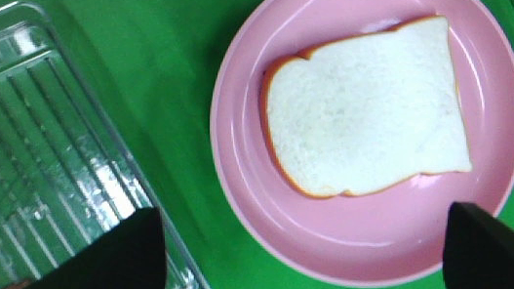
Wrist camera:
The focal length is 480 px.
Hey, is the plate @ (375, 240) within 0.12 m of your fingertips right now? nope
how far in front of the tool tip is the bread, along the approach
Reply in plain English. About 0.18 m along the axis.
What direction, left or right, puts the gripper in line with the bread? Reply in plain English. It's right for the bread.
